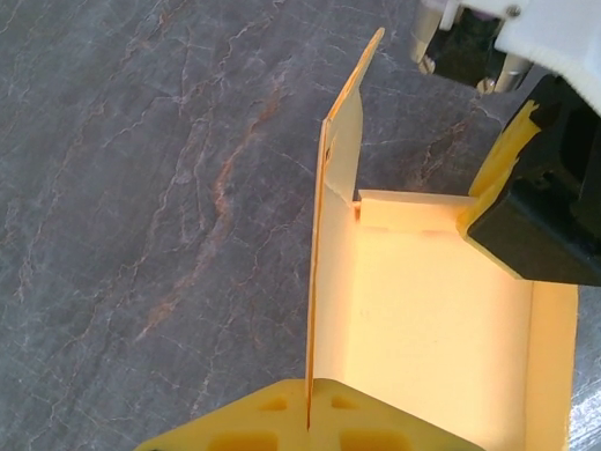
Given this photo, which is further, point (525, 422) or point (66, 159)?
point (66, 159)

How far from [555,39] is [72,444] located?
0.321 meters

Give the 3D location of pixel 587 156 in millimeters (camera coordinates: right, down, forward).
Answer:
(95, -23, 149)

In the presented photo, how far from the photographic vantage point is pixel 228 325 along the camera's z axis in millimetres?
268

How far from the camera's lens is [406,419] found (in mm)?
74

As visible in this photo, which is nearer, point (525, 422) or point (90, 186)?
point (525, 422)

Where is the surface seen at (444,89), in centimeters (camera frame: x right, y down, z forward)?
(8.2, -7.7, 25.9)

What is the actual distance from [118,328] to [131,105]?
138 mm

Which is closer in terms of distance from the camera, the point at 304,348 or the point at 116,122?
the point at 304,348

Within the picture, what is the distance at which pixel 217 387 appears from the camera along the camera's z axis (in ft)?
0.878

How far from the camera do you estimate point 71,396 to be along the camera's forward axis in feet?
0.915

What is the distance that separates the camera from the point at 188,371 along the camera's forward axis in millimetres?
270

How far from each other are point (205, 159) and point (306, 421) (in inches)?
8.75

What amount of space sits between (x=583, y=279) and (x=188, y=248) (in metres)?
0.203

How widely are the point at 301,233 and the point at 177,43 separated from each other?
14.0cm

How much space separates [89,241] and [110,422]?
0.112 m

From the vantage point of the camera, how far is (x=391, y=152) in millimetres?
261

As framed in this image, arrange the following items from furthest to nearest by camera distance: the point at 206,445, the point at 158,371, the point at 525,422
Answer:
the point at 158,371
the point at 525,422
the point at 206,445

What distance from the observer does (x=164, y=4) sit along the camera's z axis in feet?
0.927

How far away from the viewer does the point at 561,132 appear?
0.151 metres

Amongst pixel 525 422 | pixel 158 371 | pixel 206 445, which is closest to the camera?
pixel 206 445

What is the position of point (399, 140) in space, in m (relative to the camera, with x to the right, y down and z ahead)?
(0.056, -0.048, 0.261)

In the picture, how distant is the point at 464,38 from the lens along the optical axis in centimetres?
13.2
